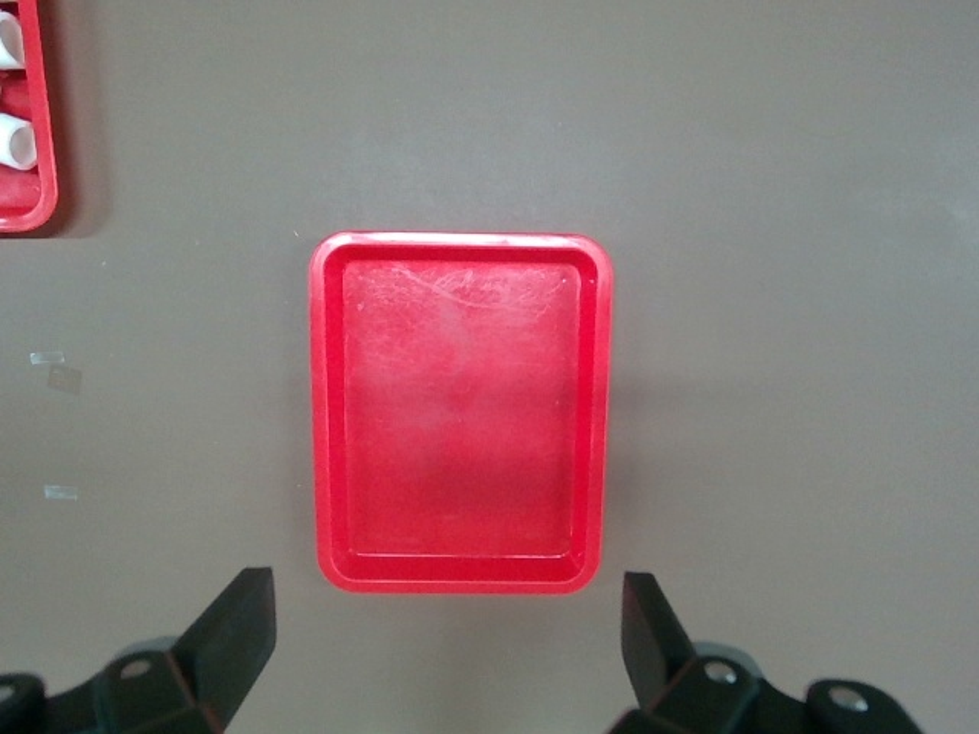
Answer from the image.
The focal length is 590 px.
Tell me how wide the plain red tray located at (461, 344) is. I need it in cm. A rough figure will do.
26 centimetres
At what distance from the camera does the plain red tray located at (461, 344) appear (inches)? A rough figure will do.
22 inches
